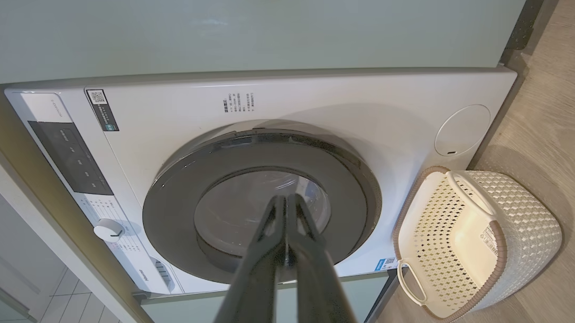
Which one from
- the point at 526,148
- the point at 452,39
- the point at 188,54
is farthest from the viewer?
the point at 526,148

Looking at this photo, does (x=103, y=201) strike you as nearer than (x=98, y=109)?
No

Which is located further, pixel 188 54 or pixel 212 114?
pixel 212 114

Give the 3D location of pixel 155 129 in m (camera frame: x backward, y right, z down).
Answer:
(-0.371, -0.192, -0.047)

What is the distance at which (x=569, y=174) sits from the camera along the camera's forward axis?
370 mm

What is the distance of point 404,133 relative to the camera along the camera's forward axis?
0.453 meters

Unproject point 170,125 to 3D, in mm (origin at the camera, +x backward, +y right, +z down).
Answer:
(-372, -170, -51)

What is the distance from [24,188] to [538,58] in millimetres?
863

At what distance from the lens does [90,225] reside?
52.1 cm

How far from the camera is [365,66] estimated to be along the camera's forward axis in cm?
37.0

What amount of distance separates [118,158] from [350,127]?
36.9 centimetres

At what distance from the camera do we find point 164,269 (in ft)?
2.003

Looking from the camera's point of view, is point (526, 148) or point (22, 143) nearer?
point (22, 143)

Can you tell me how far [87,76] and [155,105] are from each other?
0.083m

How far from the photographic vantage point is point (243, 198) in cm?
51.2

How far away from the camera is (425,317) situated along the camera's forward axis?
750 mm

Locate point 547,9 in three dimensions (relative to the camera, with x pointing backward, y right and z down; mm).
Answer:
(-381, 408, -240)

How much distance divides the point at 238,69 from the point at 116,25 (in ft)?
0.473

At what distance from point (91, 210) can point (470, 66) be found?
0.688m

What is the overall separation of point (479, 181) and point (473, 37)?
231 millimetres

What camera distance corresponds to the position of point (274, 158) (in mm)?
393

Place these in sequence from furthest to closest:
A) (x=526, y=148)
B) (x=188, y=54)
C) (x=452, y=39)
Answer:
(x=526, y=148)
(x=452, y=39)
(x=188, y=54)

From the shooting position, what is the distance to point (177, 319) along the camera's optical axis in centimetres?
79.9
